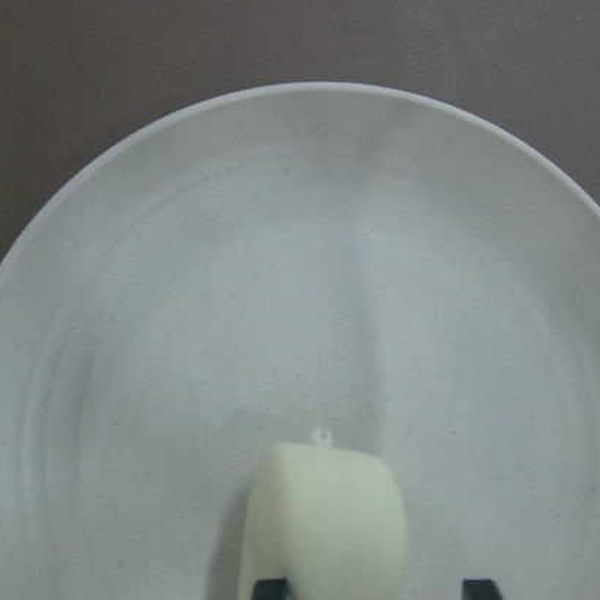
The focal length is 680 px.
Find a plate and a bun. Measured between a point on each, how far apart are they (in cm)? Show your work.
Plate: at (329, 235), depth ≈ 21.2 cm
Bun: at (329, 513), depth ≈ 17.0 cm
Offset across the image ≈ 7.1 cm
Depth offset = 21.2 - 17.0 = 4.2 cm
Distance = √(offset across the image² + depth offset²) = √(7.1² + 4.2²) = 8.2 cm
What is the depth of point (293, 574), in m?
0.163
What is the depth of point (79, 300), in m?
0.188
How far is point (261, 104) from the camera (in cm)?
19.3
